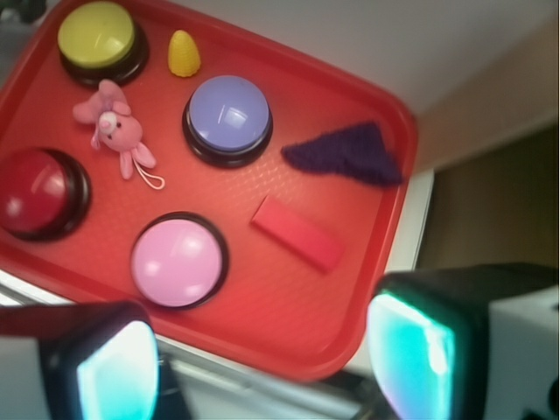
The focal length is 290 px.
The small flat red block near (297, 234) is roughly 33 millimeters across.
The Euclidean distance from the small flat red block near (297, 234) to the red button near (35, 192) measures 231 millimeters.
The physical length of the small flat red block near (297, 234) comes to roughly 94 millimeters.
